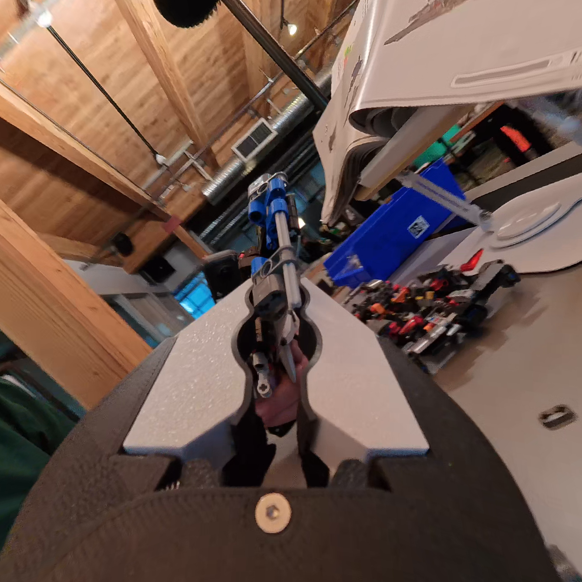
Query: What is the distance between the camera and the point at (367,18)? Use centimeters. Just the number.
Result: 39.9
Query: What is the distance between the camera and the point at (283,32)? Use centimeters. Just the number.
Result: 430.5
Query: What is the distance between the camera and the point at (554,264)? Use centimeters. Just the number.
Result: 26.6
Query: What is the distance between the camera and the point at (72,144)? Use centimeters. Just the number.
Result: 275.4
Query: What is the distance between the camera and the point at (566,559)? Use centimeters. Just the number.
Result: 11.3
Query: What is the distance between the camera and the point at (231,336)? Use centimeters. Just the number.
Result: 9.2
